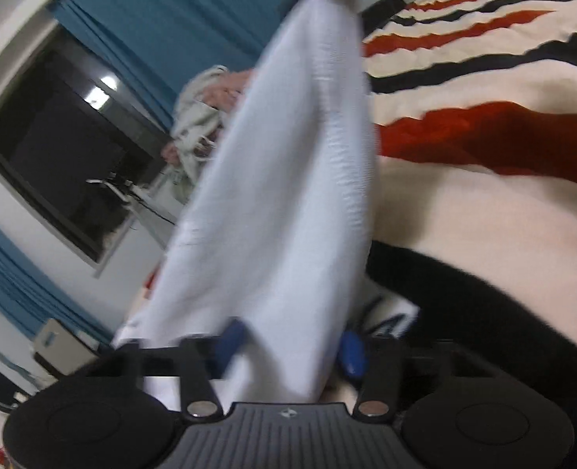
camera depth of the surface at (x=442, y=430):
46 millimetres.
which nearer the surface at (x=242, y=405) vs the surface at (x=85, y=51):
The surface at (x=242, y=405).
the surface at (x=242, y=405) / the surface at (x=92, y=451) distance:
38 millimetres.
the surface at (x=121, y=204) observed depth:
1761 millimetres.
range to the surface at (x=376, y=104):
445 millimetres.
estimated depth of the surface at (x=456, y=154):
207 millimetres.
